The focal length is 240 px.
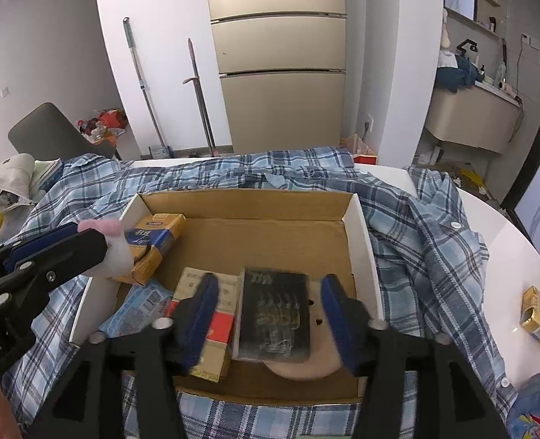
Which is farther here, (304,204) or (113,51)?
(113,51)

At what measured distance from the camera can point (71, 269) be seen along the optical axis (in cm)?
7.7

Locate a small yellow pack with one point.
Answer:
(539, 315)

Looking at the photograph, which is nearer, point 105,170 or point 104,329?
point 104,329

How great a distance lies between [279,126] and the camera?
3.291ft

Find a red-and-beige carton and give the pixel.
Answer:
(211, 326)

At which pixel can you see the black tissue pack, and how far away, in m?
(274, 315), 0.147 m

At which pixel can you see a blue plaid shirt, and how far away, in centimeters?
(421, 238), 18.5 centimeters

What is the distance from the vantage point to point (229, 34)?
69.3 centimetres

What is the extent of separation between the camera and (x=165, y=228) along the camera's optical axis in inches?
8.48

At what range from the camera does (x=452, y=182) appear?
253 millimetres

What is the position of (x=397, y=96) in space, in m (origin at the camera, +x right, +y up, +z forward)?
(0.613, 0.589, 0.895)

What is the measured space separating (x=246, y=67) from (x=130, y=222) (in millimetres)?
846

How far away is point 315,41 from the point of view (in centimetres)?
69.7

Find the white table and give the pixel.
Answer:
[505, 253]

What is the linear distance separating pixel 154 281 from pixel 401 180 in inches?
13.16

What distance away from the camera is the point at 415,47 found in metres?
0.683

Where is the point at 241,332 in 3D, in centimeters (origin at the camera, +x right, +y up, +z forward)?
(-1.9, -7.5, 14.2)

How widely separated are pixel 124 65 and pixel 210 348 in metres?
1.781

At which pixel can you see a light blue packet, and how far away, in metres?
[135, 315], 0.158 metres

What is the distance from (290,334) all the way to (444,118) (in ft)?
4.464

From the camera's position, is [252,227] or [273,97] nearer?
[252,227]

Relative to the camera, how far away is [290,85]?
33.46 inches
